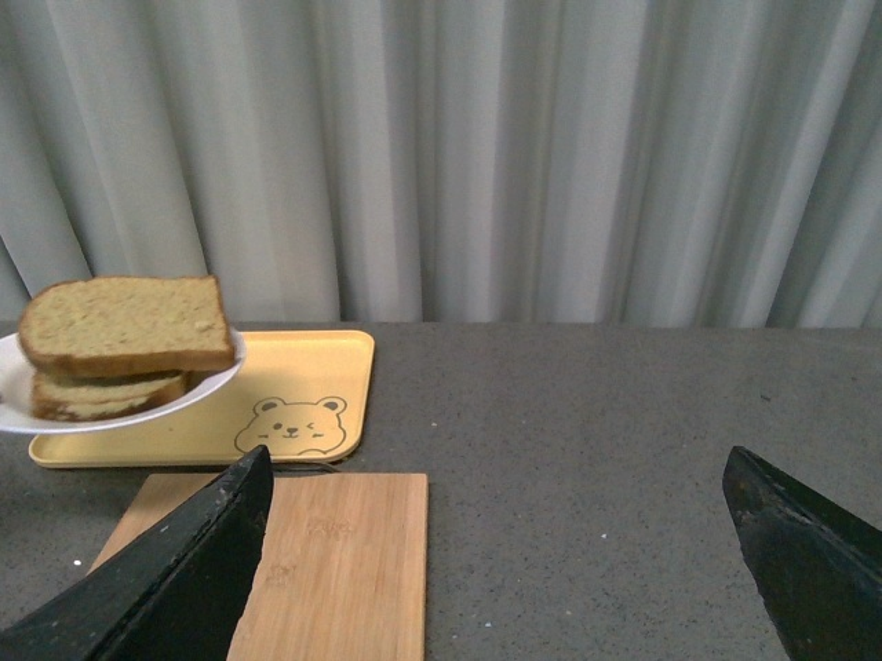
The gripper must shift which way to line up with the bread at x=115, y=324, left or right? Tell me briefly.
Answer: That's left.
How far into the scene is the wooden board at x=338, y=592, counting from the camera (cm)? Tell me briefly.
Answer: Approximately 36.9 centimeters.
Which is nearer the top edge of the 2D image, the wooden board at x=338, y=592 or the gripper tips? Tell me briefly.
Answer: The gripper tips are closer to the top edge than the wooden board at x=338, y=592.
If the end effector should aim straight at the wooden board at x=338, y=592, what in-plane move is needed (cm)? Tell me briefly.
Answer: Just 7.8 centimeters to the left and 26.5 centimeters down.
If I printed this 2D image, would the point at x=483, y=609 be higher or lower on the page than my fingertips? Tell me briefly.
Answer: In the 2D image, the point at x=483, y=609 appears lower than the fingertips.
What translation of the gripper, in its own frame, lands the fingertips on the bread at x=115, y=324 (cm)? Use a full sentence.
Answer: It's 26.5 centimeters to the left, 13.5 centimeters down and 29.8 centimeters forward.
